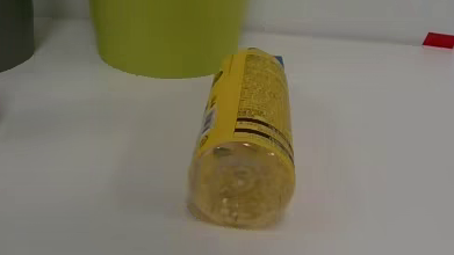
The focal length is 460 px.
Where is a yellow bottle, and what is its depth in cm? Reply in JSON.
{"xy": [243, 144], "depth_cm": 24.8}
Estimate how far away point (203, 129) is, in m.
0.283
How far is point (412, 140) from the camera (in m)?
0.400
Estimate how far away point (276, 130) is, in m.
0.270
